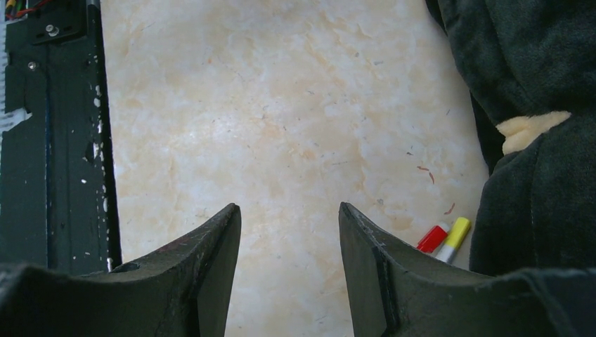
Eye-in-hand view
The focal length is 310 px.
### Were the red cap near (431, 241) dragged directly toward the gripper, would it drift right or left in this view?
Left.

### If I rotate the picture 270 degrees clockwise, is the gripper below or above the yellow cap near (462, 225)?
Below.

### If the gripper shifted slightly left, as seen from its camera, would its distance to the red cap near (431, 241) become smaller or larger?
Larger.

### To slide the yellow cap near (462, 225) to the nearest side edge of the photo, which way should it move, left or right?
Right.

